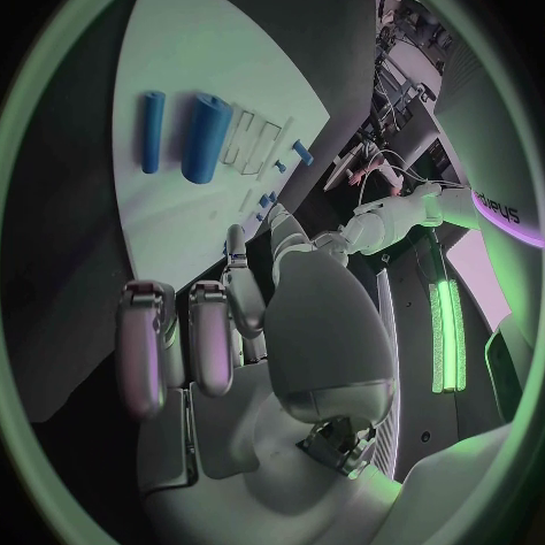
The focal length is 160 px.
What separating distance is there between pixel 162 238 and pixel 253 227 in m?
0.32

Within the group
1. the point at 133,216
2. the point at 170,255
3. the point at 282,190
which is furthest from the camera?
the point at 282,190

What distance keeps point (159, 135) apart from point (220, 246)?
0.978 ft

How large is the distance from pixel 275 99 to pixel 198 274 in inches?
13.58

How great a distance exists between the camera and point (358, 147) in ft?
4.35

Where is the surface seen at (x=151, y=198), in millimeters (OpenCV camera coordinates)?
(-122, -60, 120)

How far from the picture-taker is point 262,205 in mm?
341

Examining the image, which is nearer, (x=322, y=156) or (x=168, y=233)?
(x=168, y=233)

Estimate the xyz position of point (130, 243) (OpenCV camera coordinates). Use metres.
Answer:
(-0.159, -0.026, 0.128)

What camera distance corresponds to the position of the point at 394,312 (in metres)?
2.09

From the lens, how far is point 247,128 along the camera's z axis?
14.2 cm

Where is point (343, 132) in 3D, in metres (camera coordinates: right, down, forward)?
(0.260, -0.406, 0.444)

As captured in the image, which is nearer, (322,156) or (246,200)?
(246,200)

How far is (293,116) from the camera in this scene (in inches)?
7.87

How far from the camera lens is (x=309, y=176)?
56.2 centimetres

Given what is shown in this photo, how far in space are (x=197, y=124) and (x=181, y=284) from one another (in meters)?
0.30

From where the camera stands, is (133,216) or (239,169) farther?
(239,169)

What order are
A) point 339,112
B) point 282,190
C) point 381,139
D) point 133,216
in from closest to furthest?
1. point 133,216
2. point 339,112
3. point 282,190
4. point 381,139

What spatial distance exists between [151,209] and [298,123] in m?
0.25

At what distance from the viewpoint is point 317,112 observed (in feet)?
0.77

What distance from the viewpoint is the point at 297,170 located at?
411 millimetres

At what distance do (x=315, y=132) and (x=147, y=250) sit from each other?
38.1cm

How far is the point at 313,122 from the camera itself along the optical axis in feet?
0.83
